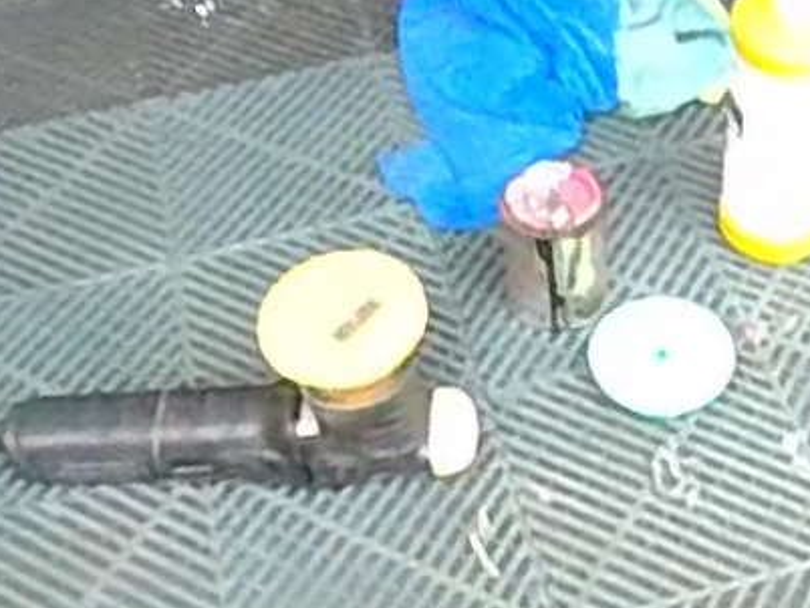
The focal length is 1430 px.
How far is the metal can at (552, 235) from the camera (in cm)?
101.8
